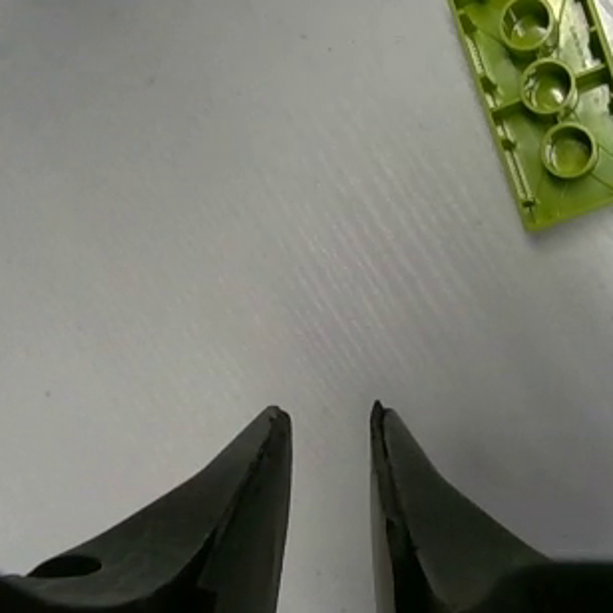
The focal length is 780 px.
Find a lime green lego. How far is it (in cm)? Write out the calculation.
Position in the image: (528, 18)
Endpoints: (484, 104), (612, 60)
Span in the image = √((612 − 484)² + (104 − 60)²) = 135 px
Actual span ≈ 3.2 cm
Distance from the camera = focal length × actual span ÷ span in the image = 780 × 3.2 ÷ 135 = 18.5 cm
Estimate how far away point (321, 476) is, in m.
0.241
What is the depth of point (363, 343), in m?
0.231
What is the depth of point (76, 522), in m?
0.271
